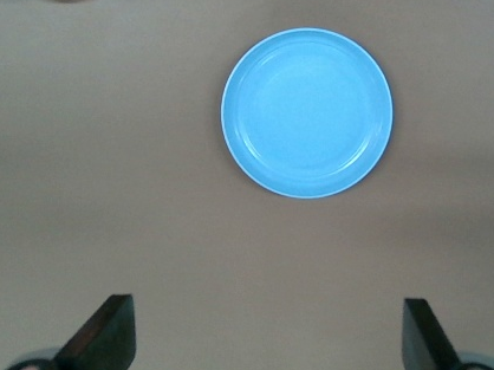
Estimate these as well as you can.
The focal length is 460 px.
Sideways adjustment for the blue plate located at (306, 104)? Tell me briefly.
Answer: Maybe 1.9 cm to the right.
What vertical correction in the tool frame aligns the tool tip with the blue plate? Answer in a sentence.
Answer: Jog 6.0 cm up.
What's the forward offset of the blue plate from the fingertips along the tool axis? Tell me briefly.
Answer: Approximately 39.2 cm.
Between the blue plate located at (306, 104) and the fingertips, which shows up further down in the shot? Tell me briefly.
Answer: The fingertips are further down in the shot.
